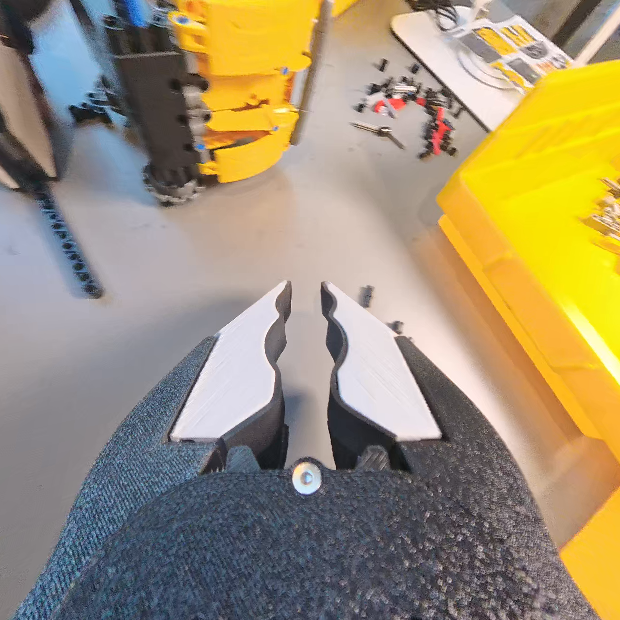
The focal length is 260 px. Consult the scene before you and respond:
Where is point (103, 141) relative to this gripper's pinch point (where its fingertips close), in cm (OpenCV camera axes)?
(-15.3, -11.0, 4.0)

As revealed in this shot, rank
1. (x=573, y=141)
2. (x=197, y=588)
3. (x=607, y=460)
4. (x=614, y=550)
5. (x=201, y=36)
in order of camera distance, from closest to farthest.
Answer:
(x=197, y=588) → (x=201, y=36) → (x=614, y=550) → (x=607, y=460) → (x=573, y=141)

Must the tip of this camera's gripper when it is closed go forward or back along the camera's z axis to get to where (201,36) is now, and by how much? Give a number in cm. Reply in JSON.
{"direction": "back", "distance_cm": 4.9}

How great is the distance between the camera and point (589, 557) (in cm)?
13.9

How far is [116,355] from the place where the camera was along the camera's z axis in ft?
0.48

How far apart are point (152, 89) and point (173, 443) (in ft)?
0.46

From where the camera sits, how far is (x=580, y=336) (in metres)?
0.14

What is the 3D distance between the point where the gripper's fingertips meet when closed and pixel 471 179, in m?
0.13

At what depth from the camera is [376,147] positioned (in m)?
0.24

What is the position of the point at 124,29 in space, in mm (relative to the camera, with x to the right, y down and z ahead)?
(-67, -101, 94)

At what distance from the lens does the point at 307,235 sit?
197 mm

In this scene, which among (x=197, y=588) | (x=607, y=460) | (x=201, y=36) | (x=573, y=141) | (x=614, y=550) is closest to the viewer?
(x=197, y=588)

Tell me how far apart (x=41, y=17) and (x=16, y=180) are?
185 mm

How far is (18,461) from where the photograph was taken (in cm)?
12.5

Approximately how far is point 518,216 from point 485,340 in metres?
0.13

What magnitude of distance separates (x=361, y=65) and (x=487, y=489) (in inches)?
14.75

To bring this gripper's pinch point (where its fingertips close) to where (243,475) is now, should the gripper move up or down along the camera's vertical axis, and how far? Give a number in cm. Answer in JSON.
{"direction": "down", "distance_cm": 4.7}

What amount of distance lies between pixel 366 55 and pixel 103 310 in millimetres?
362

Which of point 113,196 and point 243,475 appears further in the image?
point 113,196

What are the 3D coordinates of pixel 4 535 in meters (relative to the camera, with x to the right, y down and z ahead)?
(-0.136, 0.100, 0.116)

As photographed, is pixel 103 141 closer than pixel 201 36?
No

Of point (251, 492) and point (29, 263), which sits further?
point (29, 263)

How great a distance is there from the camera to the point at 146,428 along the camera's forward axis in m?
0.06

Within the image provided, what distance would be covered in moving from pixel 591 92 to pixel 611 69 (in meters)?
0.01

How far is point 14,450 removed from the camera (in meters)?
0.13

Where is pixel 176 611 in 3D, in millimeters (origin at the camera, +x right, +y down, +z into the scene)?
(-19, 43, 37)

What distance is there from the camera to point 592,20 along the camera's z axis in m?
2.15
